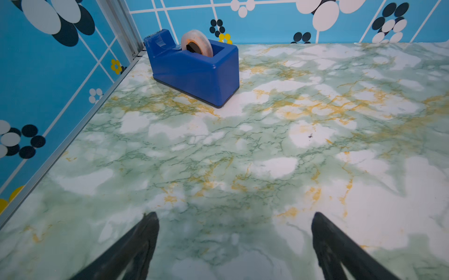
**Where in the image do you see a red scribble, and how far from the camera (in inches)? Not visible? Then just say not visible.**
not visible

**Give the pixel coordinates of a blue plastic tape dispenser. Not visible? Then just say not visible.**
(194, 70)

